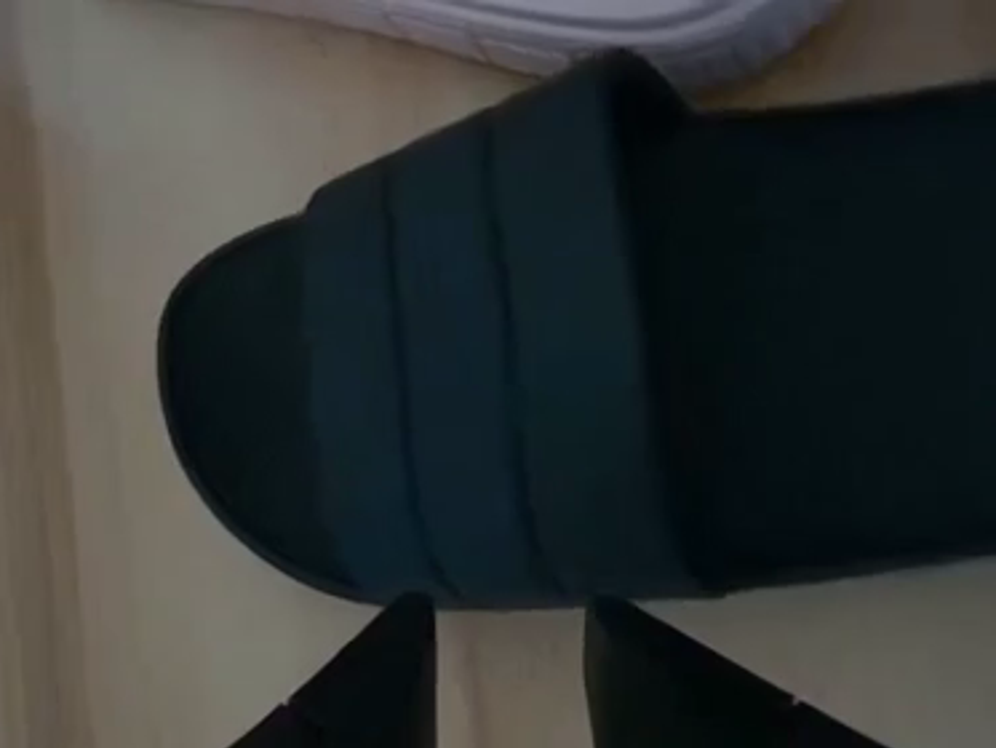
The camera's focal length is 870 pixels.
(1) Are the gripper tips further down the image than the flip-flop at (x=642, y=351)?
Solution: yes
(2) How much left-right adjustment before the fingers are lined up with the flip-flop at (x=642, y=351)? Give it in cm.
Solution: right 2.1 cm
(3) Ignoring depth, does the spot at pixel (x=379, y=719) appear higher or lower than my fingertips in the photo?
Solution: lower
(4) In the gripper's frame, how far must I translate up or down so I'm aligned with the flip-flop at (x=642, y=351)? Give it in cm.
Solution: up 3.1 cm
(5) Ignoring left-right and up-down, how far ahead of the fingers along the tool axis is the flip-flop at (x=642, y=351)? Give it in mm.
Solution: approximately 30 mm
